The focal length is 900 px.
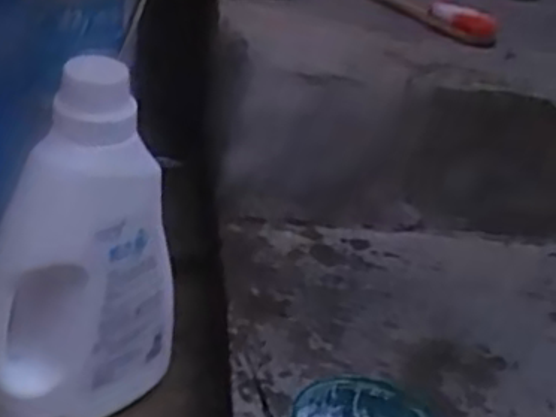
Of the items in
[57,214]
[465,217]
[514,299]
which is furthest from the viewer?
[465,217]

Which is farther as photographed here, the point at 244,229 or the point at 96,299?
the point at 244,229

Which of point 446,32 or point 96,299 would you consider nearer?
point 96,299

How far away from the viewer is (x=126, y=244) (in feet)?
2.230

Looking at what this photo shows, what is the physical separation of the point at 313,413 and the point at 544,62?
0.604 m

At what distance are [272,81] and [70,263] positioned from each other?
1.203ft

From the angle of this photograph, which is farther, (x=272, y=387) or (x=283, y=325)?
(x=283, y=325)

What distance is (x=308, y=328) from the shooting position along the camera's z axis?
772mm

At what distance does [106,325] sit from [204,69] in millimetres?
430

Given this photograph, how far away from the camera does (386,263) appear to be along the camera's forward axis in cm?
90.0

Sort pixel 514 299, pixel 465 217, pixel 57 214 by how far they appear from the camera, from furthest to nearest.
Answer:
pixel 465 217 > pixel 514 299 > pixel 57 214

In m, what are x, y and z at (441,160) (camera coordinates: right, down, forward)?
(0.173, -0.050, 0.958)

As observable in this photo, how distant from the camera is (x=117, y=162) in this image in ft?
2.158

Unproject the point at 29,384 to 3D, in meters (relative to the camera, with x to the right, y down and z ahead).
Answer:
(-0.187, 0.133, 0.664)

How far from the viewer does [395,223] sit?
952 mm

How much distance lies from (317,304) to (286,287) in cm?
3.7

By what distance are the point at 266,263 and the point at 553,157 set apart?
0.329 m

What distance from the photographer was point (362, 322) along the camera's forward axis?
2.608 ft

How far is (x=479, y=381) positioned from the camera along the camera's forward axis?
744 millimetres

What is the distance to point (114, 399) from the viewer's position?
721 mm

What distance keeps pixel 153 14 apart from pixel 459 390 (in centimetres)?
63.0

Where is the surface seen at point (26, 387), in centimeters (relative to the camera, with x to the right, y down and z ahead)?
(-18.9, 13.5, 66.3)

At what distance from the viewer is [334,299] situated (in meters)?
0.825
